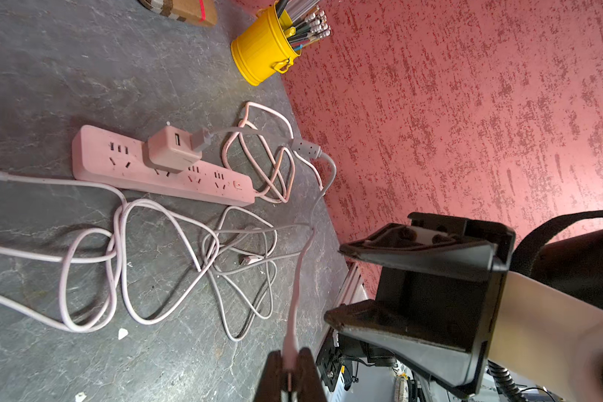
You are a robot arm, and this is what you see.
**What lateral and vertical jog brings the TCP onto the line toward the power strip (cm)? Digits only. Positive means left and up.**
(16.8, 3.6)

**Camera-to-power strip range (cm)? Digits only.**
23.1

